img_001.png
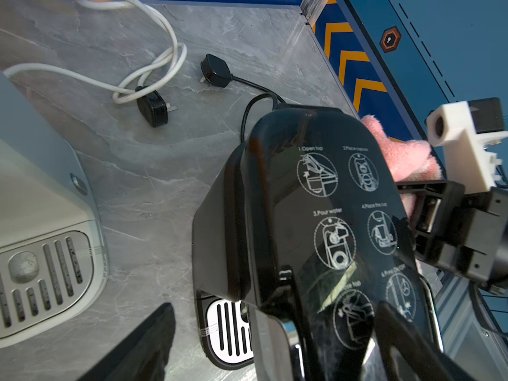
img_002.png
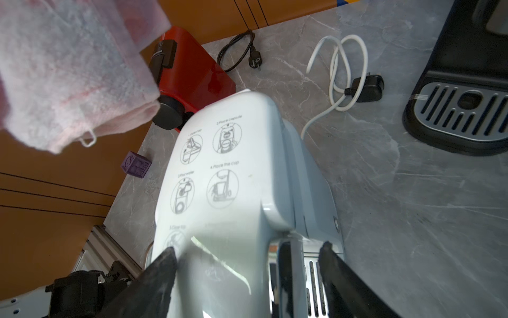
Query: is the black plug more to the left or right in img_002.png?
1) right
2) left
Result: 1)
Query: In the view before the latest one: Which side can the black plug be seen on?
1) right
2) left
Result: 2)
